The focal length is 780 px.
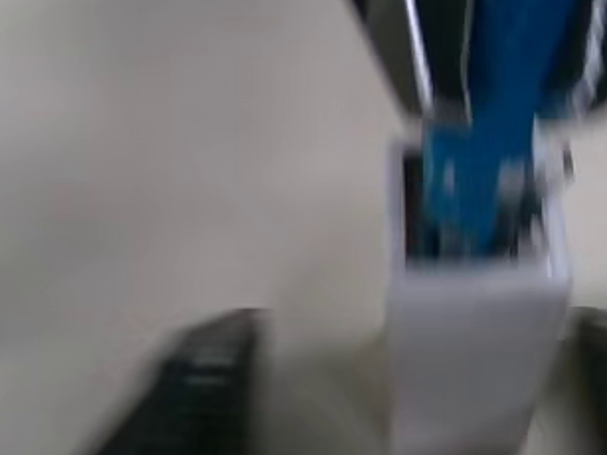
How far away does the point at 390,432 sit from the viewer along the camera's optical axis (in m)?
0.091

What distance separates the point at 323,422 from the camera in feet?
0.312

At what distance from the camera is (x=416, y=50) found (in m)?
0.061

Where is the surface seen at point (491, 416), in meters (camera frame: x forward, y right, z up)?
(0.085, 0.021, -0.021)

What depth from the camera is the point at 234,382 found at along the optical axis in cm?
9.4

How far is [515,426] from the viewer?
0.087 meters

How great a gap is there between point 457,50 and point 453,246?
0.021 m

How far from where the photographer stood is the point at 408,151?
82 mm

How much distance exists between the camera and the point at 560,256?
7.2cm

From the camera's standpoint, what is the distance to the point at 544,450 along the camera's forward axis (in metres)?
0.093

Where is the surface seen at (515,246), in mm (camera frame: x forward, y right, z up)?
(74, 20, -2)

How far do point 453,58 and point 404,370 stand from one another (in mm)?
32

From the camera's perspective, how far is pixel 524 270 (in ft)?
0.234

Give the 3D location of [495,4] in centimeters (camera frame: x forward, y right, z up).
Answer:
(5.8, 1.4, 1.6)
